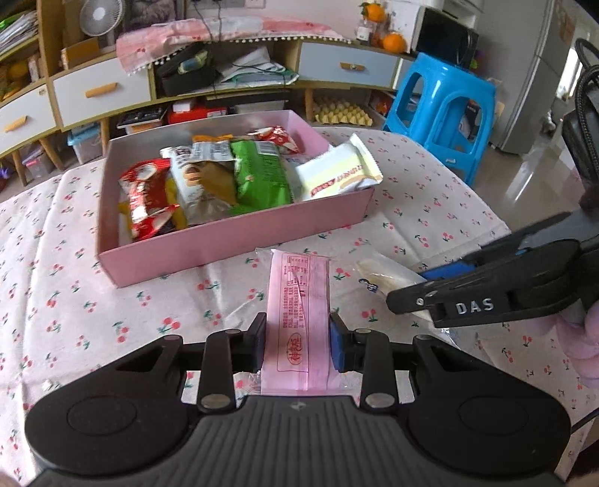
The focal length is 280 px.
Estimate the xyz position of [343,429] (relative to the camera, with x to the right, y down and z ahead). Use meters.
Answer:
(0.010, 0.037, 0.051)

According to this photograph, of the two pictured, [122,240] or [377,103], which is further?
[377,103]

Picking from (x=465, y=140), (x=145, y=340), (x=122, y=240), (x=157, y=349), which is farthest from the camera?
(x=465, y=140)

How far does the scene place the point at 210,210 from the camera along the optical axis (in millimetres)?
238

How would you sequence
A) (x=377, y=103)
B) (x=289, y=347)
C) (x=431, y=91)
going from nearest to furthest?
(x=289, y=347)
(x=431, y=91)
(x=377, y=103)

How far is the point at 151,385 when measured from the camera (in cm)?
6.1

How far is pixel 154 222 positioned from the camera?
20.0 cm

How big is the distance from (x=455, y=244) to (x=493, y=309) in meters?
0.22

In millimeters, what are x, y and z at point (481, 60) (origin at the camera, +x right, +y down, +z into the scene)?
(1065, -1122, 1041)

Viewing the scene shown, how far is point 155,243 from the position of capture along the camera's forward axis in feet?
0.61

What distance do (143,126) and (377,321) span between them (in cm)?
104.9

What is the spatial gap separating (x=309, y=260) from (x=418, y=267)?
15.0 centimetres

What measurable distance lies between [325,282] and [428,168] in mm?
347

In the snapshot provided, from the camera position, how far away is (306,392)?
0.12 meters

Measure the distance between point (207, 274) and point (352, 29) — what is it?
1348 millimetres

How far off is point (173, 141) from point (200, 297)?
21.9cm

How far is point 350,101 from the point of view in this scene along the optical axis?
1.33 metres

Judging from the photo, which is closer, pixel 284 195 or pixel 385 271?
pixel 385 271

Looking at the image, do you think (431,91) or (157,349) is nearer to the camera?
(157,349)

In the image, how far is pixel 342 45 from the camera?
0.85 meters

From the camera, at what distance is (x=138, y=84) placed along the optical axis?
2.311 feet

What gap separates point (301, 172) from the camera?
274 mm

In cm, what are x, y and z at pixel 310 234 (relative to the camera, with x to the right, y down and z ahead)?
(1.3, -2.0, 26.7)
